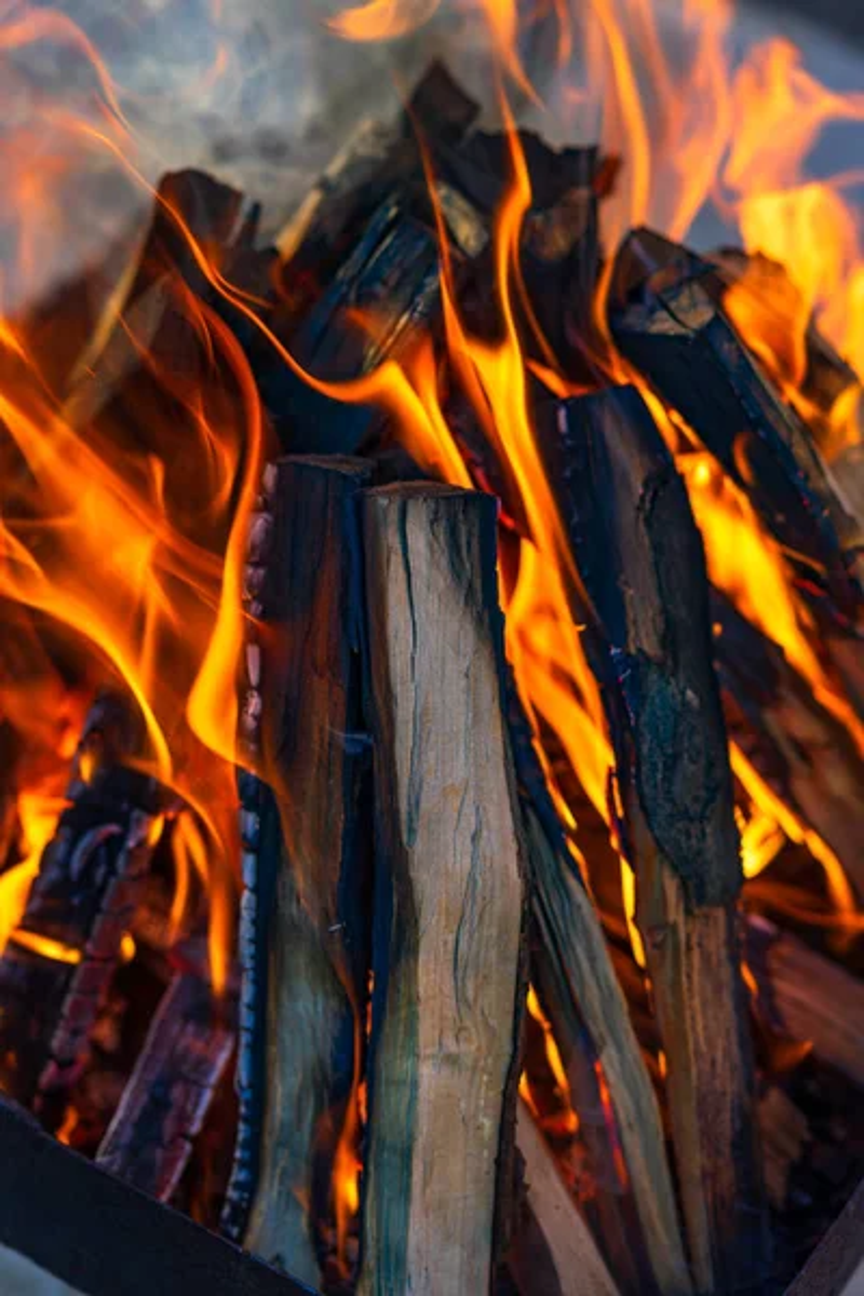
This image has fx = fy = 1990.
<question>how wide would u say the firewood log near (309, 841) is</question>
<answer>0.041 m</answer>
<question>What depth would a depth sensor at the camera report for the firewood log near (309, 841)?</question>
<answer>0.701 m</answer>
